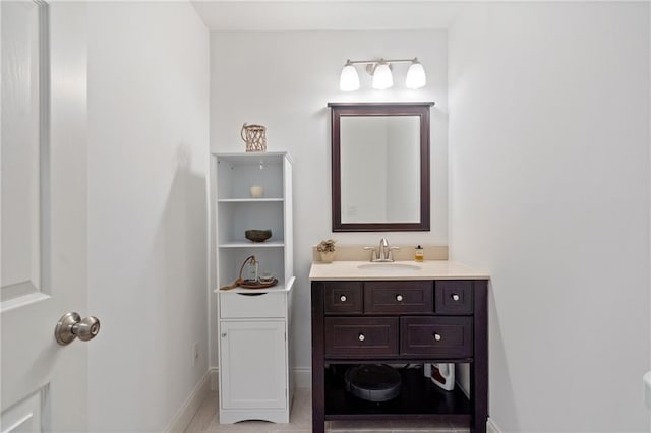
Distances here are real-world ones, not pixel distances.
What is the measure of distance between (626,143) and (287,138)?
179 cm

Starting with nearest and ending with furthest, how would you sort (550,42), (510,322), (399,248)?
1. (550,42)
2. (510,322)
3. (399,248)

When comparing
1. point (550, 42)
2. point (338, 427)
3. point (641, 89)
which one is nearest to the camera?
point (641, 89)

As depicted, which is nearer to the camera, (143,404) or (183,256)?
(143,404)

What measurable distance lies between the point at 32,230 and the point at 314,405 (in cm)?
150

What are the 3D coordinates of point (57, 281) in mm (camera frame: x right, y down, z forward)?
(-570, 137, 687)

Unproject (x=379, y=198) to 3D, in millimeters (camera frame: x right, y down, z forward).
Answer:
(382, -125, 2268)

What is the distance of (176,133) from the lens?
1.77 metres

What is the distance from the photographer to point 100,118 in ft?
3.82

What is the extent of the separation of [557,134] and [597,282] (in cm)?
52

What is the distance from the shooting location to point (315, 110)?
2262 mm

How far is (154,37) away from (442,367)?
7.73ft

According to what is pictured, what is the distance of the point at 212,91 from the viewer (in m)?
2.25

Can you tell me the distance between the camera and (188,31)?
1.91 meters

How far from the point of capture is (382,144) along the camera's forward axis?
227cm

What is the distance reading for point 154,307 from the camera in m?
1.50

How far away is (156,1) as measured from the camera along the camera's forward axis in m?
1.56

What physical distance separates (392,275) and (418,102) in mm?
1269

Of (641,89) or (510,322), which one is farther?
(510,322)

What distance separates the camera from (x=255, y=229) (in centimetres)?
222

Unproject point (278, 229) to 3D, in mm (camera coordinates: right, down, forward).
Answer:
(-327, 88, 2232)

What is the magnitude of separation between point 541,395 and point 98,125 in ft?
6.44

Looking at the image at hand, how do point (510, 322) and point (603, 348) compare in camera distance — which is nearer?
point (603, 348)
